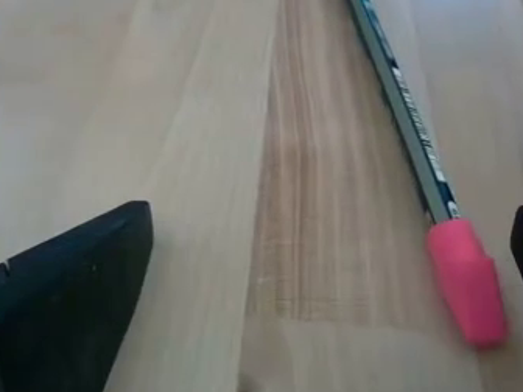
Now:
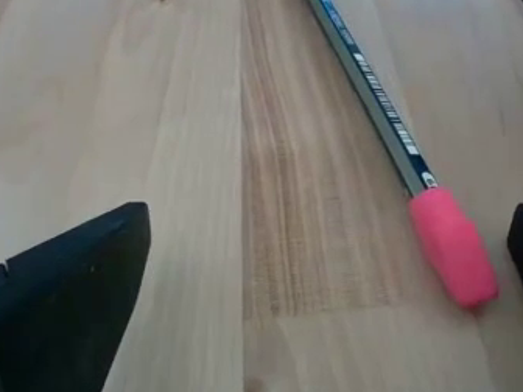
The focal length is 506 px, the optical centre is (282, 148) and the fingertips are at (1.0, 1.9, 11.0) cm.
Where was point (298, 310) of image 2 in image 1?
[302, 314]
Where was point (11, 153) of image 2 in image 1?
[16, 94]
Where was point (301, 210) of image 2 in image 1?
[317, 212]
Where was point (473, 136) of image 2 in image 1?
[496, 173]
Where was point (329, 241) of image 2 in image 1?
[341, 251]
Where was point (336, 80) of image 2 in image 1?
[368, 89]
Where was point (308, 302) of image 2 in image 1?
[314, 308]
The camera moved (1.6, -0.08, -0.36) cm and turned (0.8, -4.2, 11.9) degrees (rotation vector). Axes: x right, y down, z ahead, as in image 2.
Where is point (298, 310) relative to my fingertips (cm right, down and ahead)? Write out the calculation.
Match in image 1: (302, 314)
Lens distortion: small
Without the rotation = (302, 314) rotated by (-0.8, 4.2, -11.9) degrees = (374, 312)
Parallax in x = 374 - 298 = 76 px
Pixels from centre = 374 - 282 = 92 px
Depth = (focal length × move right - pixels from centre × move ahead) / parallax = (506 × 1.6 - 92 × (-0.36)) / 76 = (809.6 - (-33.12)) / 76 = 842.72 / 76 = 11.1 cm
Right of the camera = (x - centre x) × depth / focal length = (298 - 282) × 11.1 / 506 = 0.4 cm
Down from the camera = (y - centre y) × depth / focal length = (310 - 148) × 11.1 / 506 = 3.6 cm
From the fingertips = (right, down, depth) - fingertips = (0.4, 3.6, 11.1) - (1.0, 1.9, 11.0) = (-0.6, 1.7, 0.1) cm
Is that point where the fingertips would close? maybe
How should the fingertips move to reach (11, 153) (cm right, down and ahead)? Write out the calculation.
Match in image 1: (16, 94)
Lens distortion: small
Without the rotation = (16, 94) rotated by (-0.8, 4.2, -11.9) degrees = (57, 153)
Parallax in x = 57 - 11 = 46 px
Pixels from centre = 57 - 282 = -225 px
Depth = (focal length × move right - pixels from centre × move ahead) / parallax = (506 × 1.6 - (-225) × (-0.36)) / 46 = (809.6 - 81) / 46 = 728.6 / 46 = 15.8 cm
Right of the camera = (x - centre x) × depth / focal length = (11 - 282) × 15.8 / 506 = -8.5 cm
Down from the camera = (y - centre y) × depth / focal length = (153 - 148) × 15.8 / 506 = 0.2 cm
From the fingertips = (right, down, depth) - fingertips = (-8.5, 0.2, 15.8) - (1.0, 1.9, 11.0) = (-9.5, -1.7, 4.8) cm
Is that point where the fingertips would close? no
